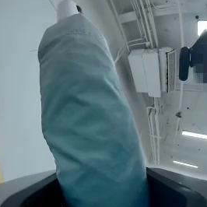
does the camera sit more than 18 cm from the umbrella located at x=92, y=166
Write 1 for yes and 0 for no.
0

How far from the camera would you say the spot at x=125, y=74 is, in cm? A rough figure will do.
The depth of the spot at x=125, y=74 is 238 cm.

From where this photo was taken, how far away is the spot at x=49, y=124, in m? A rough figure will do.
From the lens, the spot at x=49, y=124 is about 0.10 m away.

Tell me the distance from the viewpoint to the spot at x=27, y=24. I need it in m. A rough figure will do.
The spot at x=27, y=24 has a depth from the camera of 0.82 m.

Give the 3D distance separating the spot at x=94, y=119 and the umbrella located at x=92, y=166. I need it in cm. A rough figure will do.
A straight line from the spot at x=94, y=119 to the umbrella located at x=92, y=166 would be 4 cm long.

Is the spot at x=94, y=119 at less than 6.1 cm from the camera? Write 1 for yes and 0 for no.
0

